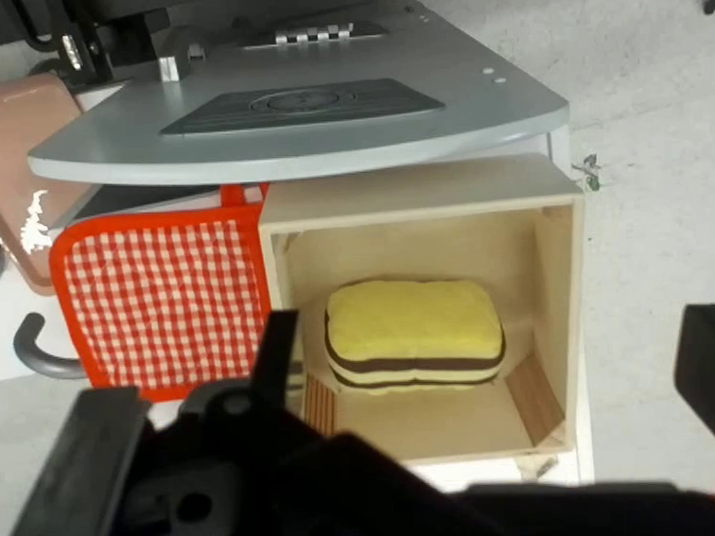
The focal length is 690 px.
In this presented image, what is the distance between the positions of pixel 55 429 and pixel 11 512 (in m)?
0.25

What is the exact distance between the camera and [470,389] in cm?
37.0

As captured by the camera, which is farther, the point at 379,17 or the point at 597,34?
the point at 597,34

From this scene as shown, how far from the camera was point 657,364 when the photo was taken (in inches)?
53.34

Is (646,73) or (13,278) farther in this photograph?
(646,73)

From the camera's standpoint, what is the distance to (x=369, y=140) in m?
0.28

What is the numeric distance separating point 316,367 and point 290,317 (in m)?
0.23

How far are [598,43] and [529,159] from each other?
0.88 m

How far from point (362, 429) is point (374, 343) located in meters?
0.06

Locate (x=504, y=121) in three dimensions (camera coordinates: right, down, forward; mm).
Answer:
(62, -62, 293)

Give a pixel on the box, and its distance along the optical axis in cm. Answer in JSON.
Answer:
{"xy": [425, 191], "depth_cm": 29.2}

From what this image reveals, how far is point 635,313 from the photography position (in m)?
1.30

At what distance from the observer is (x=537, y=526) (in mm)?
87

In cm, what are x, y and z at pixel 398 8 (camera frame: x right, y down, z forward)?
(4.8, -30.2, 80.2)

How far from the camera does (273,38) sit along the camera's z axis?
612 millimetres

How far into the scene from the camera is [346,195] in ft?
0.97

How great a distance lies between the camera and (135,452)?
103 millimetres

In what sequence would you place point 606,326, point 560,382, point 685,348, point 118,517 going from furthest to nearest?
point 606,326
point 560,382
point 685,348
point 118,517
